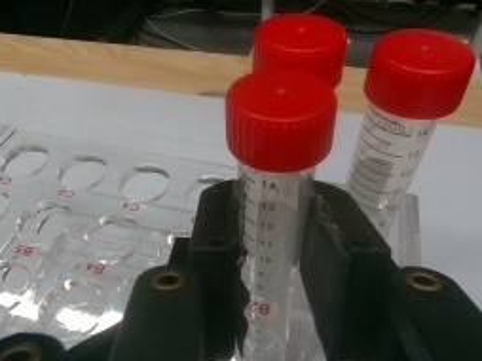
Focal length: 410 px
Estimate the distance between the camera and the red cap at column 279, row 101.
0.061 metres

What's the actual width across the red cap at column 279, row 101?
0.016 metres

